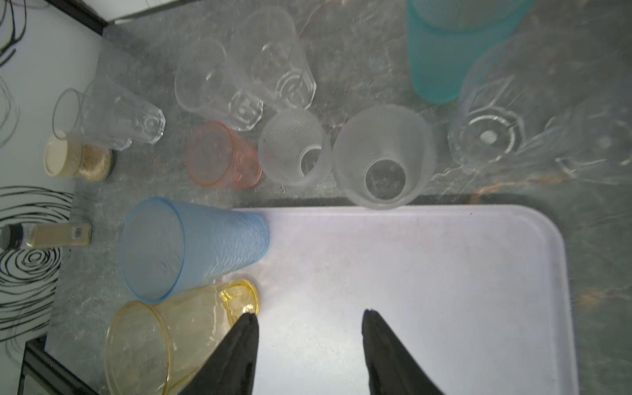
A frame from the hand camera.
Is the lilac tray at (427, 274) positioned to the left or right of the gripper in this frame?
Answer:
right
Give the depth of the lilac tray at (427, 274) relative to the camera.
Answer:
23.3 cm
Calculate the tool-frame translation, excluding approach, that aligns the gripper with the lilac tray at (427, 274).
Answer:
12.7 cm to the right; 8.6 cm down
